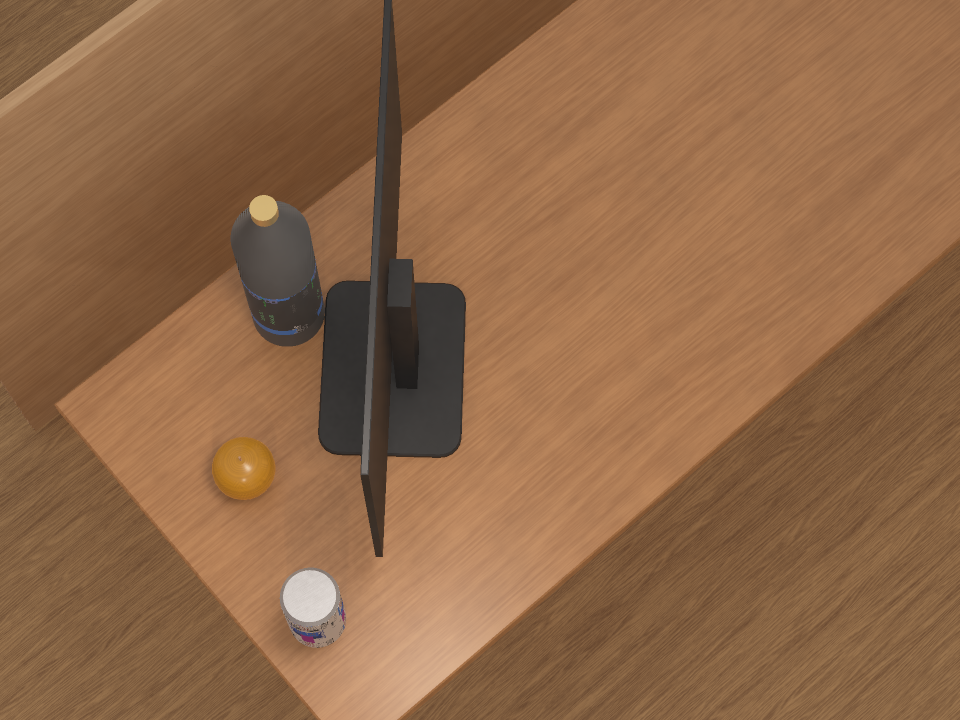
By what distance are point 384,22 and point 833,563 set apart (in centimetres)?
138.8

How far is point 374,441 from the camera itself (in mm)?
1997

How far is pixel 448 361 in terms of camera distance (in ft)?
7.879

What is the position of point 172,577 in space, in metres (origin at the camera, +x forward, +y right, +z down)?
(3.100, -0.475, 0.336)

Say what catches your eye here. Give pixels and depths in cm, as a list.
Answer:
- monitor [394,331]: 220.7 cm
- can [313,607]: 218.6 cm

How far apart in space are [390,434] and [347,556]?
6.05 inches

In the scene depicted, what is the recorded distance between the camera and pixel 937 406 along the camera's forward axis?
319.8 centimetres

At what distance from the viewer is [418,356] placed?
94.39 inches

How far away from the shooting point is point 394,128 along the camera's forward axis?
7.260ft

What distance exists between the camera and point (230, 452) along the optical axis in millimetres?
2304

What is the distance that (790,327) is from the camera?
7.967 feet

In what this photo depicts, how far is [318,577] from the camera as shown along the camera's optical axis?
219.7 cm

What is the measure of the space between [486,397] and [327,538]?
10.00 inches

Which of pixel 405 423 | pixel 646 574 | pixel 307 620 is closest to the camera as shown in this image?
pixel 307 620

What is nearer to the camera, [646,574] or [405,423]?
[405,423]

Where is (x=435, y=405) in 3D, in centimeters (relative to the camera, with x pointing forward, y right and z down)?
(238.3, -5.3, 5.4)

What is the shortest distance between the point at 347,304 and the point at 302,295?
0.143 meters
